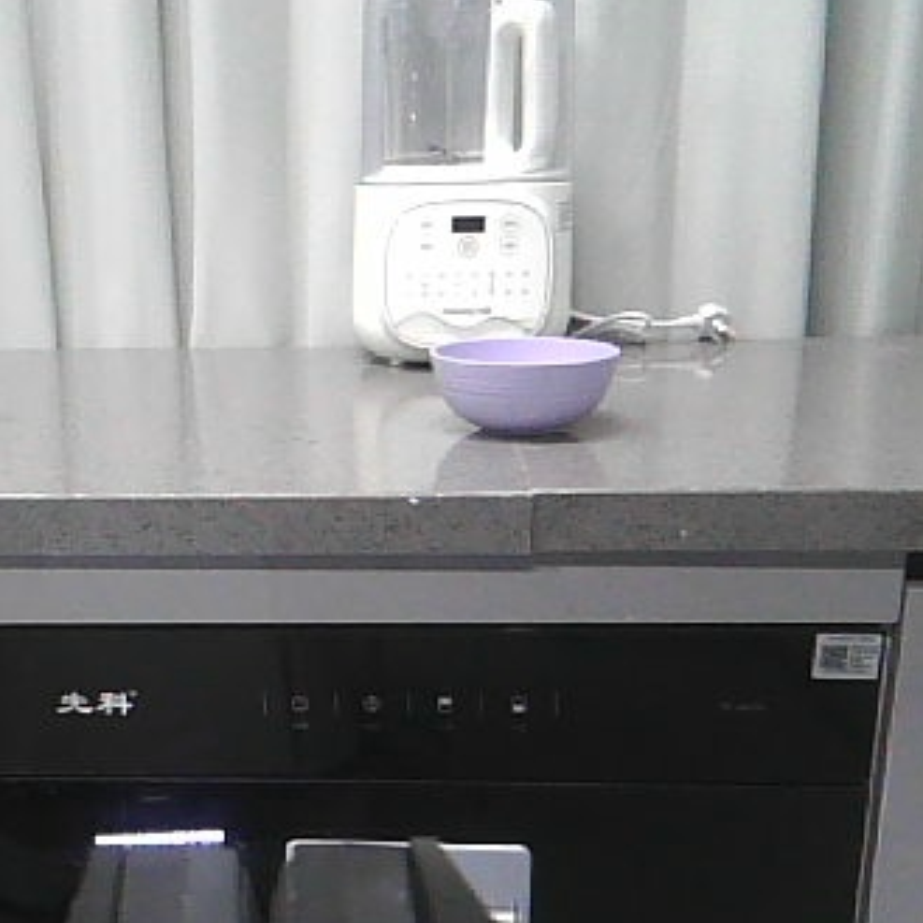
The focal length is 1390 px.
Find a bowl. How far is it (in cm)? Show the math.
Pixel: (534, 382)
Edge pixels: (441, 385), (607, 385)
Size in pixels = 607 - 441 = 166 px
Real size ≈ 11.3 cm
Depth = focal length · real size / size in pixels = 1390 · 11.3 / 166 = 94.6 cm
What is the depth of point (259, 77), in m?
1.40
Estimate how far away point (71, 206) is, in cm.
145.9
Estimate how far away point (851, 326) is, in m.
1.42
